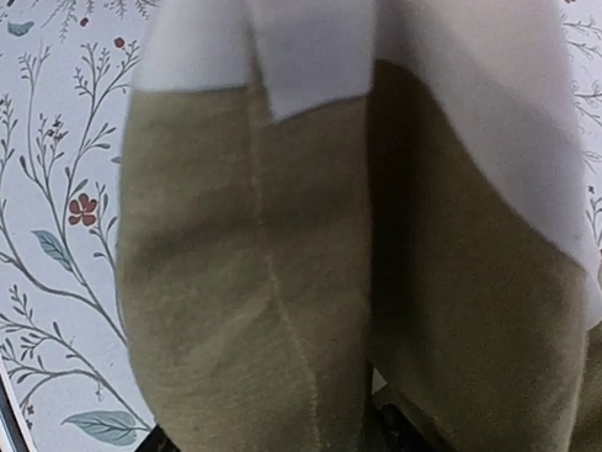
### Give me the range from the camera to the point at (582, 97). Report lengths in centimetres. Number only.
18.6

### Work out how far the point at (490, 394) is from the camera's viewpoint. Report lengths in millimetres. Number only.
52

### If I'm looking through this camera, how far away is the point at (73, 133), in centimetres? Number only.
18.0

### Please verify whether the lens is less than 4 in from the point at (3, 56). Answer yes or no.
no

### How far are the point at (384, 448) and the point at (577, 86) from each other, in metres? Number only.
0.214

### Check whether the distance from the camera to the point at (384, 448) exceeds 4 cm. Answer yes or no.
yes

